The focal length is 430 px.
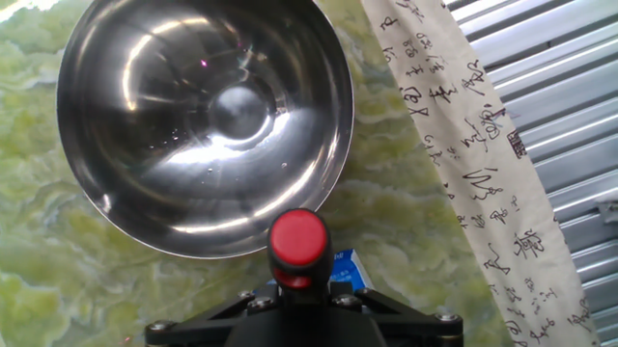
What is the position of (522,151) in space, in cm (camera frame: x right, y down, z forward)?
(24.3, -2.0, 50.5)

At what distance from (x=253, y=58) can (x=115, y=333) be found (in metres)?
0.40

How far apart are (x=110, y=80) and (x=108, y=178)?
93mm

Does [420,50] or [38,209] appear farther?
[38,209]

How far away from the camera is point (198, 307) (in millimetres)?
563

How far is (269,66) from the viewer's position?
47.3cm

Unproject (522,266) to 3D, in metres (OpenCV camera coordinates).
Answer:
(0.245, 0.113, 0.510)

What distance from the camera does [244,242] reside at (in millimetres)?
427

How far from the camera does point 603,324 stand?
52.2cm

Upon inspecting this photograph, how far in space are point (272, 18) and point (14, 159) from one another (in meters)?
0.39

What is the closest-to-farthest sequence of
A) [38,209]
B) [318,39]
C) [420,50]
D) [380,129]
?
[318,39], [420,50], [380,129], [38,209]

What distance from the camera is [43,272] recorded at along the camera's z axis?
0.57m

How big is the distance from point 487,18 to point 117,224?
44.7 centimetres

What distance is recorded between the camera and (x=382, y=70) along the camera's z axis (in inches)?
19.87

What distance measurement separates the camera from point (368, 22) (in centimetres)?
50.0

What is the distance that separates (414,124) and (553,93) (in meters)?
0.16

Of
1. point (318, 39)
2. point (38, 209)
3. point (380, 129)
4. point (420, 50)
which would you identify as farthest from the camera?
point (38, 209)

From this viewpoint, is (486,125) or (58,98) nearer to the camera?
(58,98)

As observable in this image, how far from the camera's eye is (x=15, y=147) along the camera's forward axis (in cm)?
55.7

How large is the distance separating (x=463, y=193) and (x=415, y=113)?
10.8 centimetres

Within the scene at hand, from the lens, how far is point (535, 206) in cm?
51.0

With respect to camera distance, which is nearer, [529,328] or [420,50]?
[420,50]

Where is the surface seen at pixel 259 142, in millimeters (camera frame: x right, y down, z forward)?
(-62, -32, 516)
